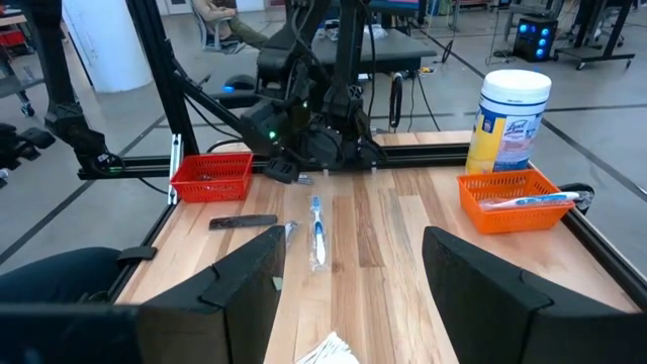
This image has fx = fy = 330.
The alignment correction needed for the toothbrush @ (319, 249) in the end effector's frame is 1.7 cm left and 23.4 cm down.
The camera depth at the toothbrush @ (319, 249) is 53.7 cm.
